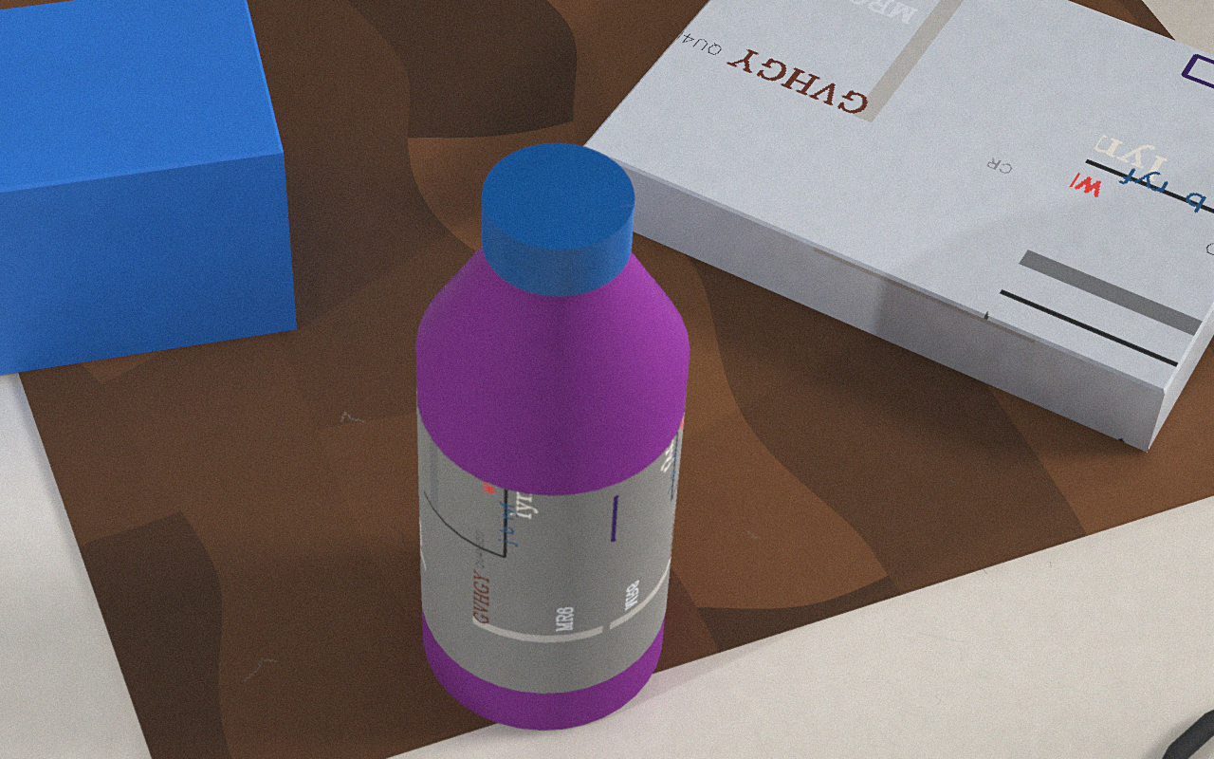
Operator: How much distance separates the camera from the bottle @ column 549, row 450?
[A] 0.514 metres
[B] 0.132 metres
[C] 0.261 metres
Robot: A
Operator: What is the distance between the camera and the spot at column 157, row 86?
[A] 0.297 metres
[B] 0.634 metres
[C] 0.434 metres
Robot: B
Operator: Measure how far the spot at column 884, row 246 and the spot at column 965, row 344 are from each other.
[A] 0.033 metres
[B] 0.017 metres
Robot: A
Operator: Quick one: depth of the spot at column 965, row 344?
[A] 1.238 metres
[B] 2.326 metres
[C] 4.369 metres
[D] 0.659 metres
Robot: D
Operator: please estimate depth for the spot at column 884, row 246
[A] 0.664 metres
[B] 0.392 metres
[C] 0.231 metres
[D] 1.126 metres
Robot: A
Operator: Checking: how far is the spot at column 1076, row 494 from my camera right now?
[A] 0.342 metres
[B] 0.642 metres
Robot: B
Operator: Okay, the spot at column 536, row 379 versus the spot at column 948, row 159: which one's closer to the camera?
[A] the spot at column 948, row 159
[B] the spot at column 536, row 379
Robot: B
